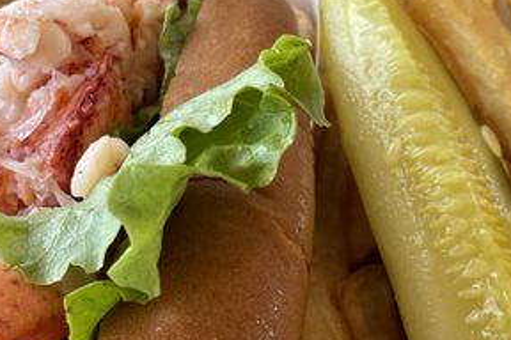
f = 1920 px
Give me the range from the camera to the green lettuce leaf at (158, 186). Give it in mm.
The range from the camera to the green lettuce leaf at (158, 186) is 300 mm.
